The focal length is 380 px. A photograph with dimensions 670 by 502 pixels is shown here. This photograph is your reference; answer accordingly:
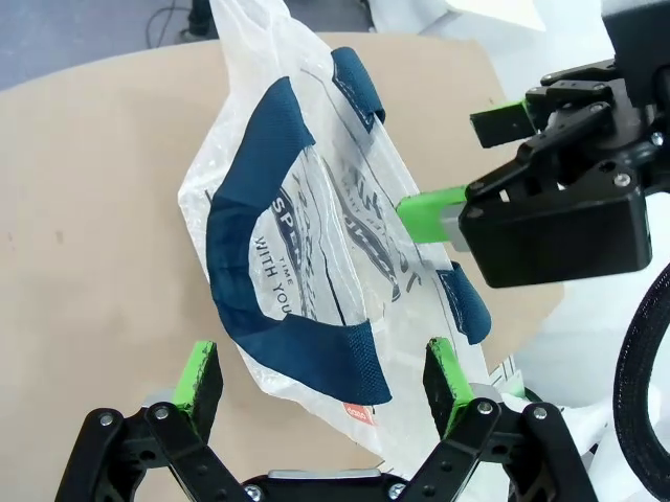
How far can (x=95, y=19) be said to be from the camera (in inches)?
42.44

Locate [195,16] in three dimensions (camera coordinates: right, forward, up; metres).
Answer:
(-0.580, 1.286, 1.001)

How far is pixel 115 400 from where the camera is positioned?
0.320 meters

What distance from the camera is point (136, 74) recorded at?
1.181 feet

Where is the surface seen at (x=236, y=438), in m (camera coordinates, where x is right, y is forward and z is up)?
(-0.108, 0.375, -0.200)

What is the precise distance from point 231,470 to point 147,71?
0.465 m

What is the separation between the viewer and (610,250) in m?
0.086

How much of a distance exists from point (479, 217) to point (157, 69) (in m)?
0.415

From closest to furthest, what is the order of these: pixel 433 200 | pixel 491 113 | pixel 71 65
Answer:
pixel 433 200, pixel 491 113, pixel 71 65

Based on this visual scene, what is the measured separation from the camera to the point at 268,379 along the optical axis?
391 millimetres

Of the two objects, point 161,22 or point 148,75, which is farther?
point 161,22

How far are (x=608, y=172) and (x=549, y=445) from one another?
0.255 ft

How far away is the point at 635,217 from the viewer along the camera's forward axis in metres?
0.076

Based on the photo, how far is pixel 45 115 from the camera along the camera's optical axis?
30.6cm

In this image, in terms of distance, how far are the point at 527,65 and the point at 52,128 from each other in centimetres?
136.7

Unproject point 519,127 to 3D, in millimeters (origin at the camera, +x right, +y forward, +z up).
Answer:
(101, 182, 71)

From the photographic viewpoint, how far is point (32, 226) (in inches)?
11.68

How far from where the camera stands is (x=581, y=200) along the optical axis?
0.087m

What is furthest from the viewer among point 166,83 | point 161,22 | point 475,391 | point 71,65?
point 161,22

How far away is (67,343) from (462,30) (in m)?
1.391

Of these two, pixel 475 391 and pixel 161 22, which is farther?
pixel 161 22

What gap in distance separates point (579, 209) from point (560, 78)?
115mm
